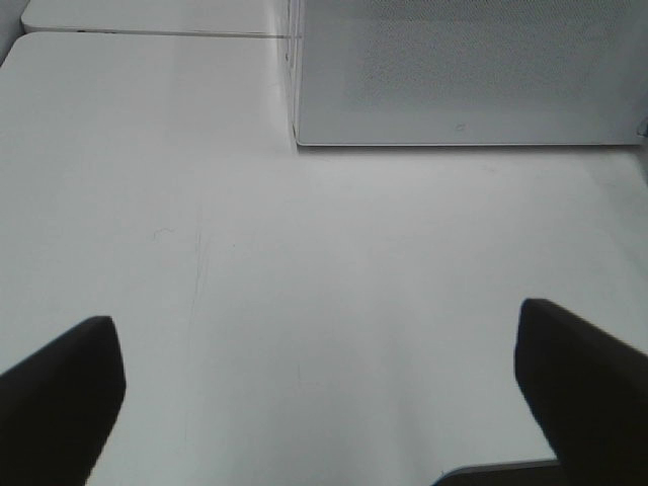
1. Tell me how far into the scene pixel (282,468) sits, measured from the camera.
Close to 13.7 inches.
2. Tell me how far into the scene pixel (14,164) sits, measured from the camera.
Close to 20.3 inches.
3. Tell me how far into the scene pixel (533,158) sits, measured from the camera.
Close to 23.0 inches.
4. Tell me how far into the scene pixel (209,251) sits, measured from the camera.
Close to 18.2 inches.
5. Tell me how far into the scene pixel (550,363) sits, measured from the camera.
Close to 4.2 inches.
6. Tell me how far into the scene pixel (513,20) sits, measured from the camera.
Close to 18.2 inches.
